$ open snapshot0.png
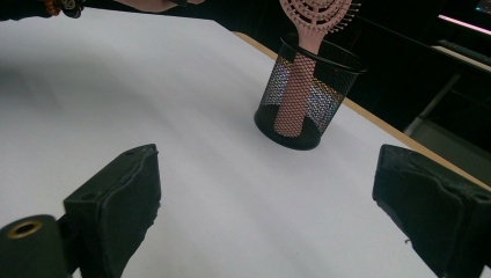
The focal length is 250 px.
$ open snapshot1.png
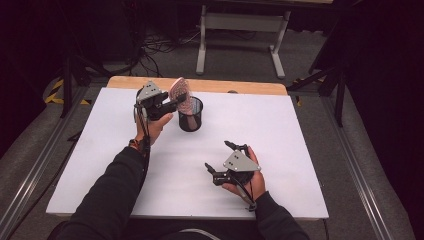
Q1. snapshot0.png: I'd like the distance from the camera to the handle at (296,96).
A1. 9.7 inches

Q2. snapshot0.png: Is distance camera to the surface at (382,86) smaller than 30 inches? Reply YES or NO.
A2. NO

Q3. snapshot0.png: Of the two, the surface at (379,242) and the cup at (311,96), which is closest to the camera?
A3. the surface at (379,242)

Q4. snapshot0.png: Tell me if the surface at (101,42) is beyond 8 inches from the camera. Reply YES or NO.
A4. YES

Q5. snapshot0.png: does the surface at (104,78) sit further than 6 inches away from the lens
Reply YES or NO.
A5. YES

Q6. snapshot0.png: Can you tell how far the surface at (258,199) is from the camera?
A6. 7.9 inches

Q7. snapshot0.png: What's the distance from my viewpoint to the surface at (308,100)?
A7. 9.6 inches

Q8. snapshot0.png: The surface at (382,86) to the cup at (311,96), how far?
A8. 62.7 inches

